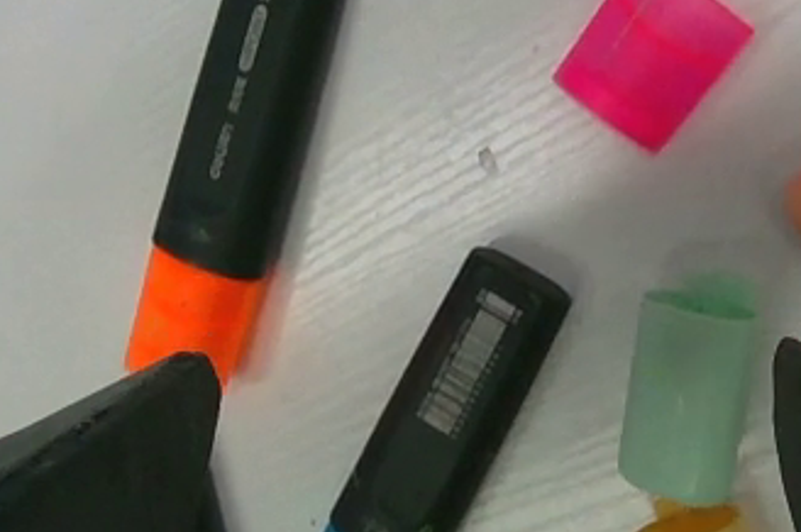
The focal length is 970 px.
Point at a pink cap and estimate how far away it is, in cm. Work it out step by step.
Pixel: (658, 42)
Opposite edges: (596, 12), (704, 93)
Apparent size = √((704 - 596)² + (93 - 12)²) = 135 px
Real size ≈ 2.5 cm
Distance from the camera = focal length · real size / apparent size = 970 · 2.5 / 135 = 18.0 cm
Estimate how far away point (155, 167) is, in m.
0.227
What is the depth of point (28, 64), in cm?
23.2
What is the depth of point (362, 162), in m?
0.213
